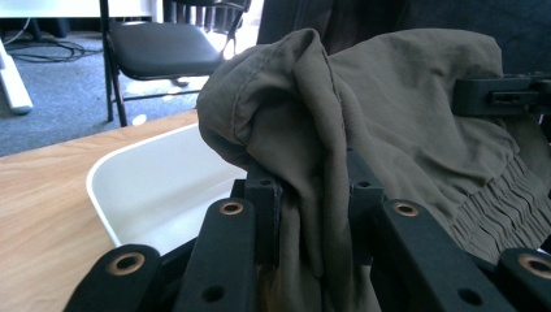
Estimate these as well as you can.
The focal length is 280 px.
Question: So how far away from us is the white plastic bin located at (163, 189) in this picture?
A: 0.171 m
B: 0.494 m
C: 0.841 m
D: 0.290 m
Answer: D: 0.290 m

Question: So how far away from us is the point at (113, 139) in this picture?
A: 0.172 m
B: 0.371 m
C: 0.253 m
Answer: B: 0.371 m

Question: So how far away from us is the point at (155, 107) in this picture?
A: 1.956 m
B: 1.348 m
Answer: B: 1.348 m

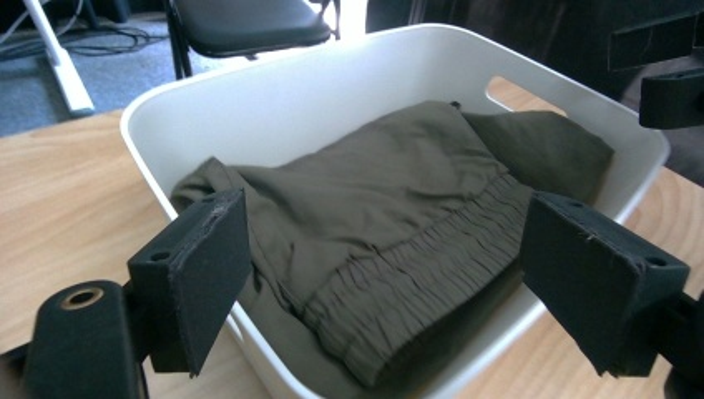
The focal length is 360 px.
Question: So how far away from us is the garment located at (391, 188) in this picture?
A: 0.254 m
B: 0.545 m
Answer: A: 0.254 m

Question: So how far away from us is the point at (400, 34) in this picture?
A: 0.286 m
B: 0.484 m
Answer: A: 0.286 m

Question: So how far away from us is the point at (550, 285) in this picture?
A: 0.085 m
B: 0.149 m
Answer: A: 0.085 m

